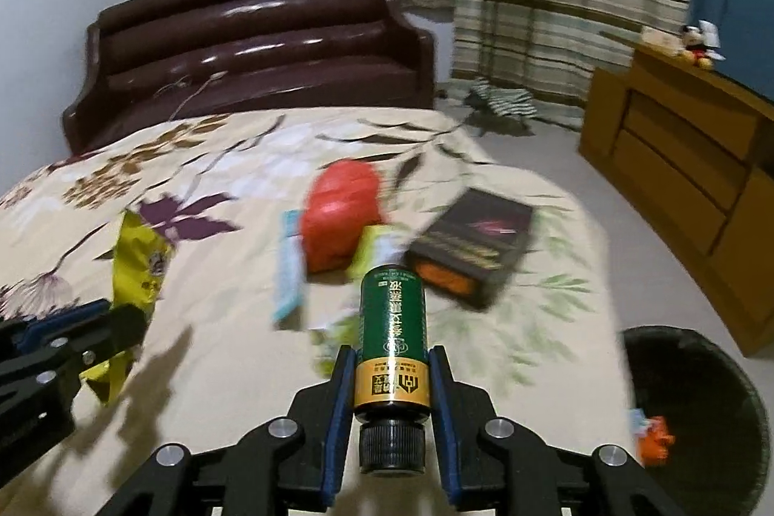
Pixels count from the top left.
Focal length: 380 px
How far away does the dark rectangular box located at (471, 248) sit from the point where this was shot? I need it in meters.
0.210 meters
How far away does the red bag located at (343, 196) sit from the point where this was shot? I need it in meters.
0.221 meters
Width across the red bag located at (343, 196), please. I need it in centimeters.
4.9 centimeters
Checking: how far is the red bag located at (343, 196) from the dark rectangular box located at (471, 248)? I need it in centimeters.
8.1 centimeters
